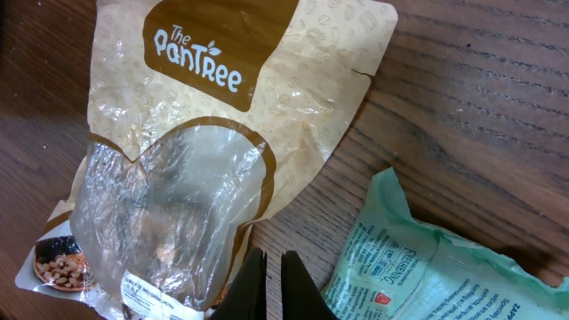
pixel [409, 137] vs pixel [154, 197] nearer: Pixel [409, 137].
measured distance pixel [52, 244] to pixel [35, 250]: 1 cm.
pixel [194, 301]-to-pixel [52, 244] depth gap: 4 cm.
